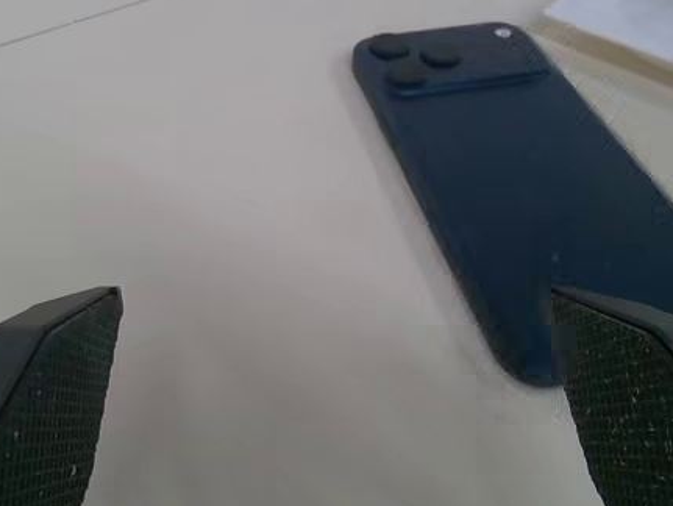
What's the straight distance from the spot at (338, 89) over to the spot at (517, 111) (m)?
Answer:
0.065 m
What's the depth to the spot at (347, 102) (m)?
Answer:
0.228 m
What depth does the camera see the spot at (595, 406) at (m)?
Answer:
0.091 m
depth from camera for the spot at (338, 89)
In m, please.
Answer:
0.232 m
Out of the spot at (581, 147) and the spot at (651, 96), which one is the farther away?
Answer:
the spot at (651, 96)
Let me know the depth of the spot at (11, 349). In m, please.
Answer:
0.067 m
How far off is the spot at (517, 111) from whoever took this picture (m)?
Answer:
0.211 m
